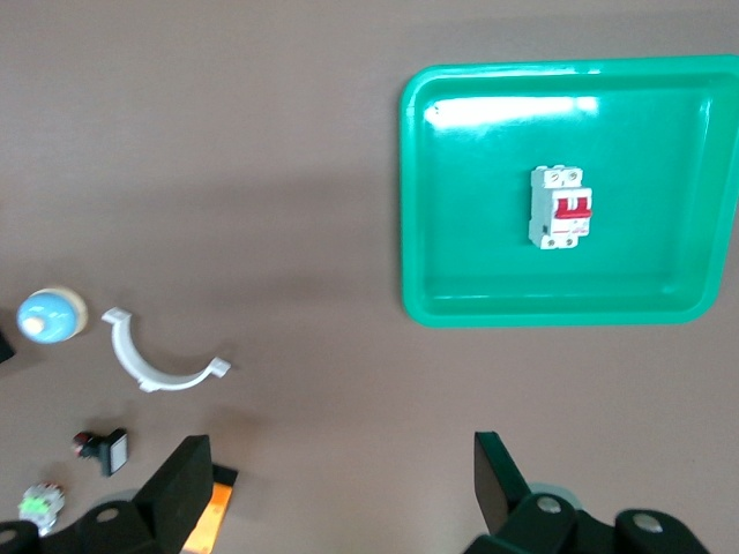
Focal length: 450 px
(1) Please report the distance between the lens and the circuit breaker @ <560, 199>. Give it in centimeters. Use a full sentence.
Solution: Relative to the camera, the circuit breaker @ <560, 199> sits at a depth of 40.7 centimeters.
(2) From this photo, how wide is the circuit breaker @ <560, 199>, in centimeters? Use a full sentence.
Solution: To fit around the circuit breaker @ <560, 199>, the fingers should spread 6.1 centimeters.
